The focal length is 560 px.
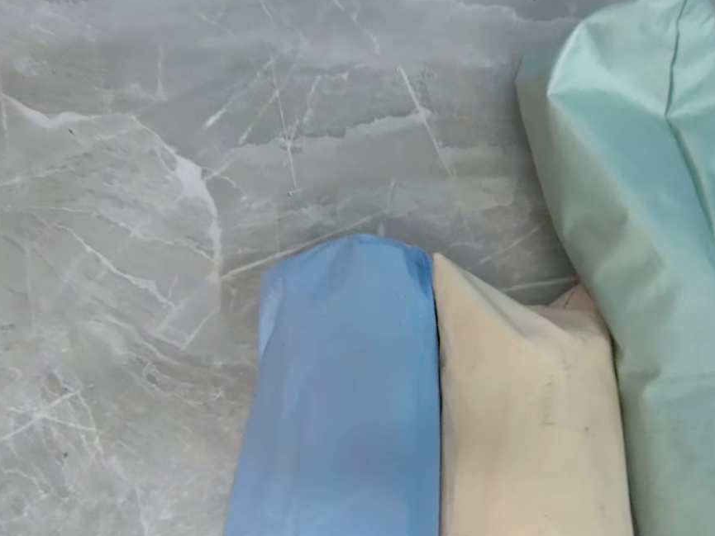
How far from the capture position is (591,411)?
0.168 meters

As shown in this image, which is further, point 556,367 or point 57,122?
point 57,122

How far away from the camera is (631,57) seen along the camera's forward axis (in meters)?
0.183

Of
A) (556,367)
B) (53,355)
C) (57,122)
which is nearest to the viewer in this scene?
(556,367)

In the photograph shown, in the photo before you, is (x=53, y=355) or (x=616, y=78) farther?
(x=53, y=355)

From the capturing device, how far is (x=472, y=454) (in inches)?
6.52

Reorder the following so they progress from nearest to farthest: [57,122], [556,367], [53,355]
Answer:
[556,367]
[53,355]
[57,122]

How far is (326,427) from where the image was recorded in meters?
0.169

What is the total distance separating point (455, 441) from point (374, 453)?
0.025 m

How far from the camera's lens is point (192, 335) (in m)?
0.220

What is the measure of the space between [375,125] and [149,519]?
169mm

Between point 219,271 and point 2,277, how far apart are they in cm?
8.9

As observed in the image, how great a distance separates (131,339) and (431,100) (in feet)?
0.504

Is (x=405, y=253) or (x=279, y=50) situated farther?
(x=279, y=50)

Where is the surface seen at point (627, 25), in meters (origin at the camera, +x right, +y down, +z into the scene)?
(0.087, -0.073, 0.179)

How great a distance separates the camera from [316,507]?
0.163 meters

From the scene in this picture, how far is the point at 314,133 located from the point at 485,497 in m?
0.149

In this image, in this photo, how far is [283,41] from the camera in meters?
0.247

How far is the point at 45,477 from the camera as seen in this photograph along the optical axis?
8.30 inches

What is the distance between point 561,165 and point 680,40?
52 millimetres

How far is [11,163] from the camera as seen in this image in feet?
0.783

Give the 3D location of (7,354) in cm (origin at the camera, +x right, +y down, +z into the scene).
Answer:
(-13.8, 3.2, 22.1)

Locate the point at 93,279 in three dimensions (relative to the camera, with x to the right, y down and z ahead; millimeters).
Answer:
(-107, 4, 226)
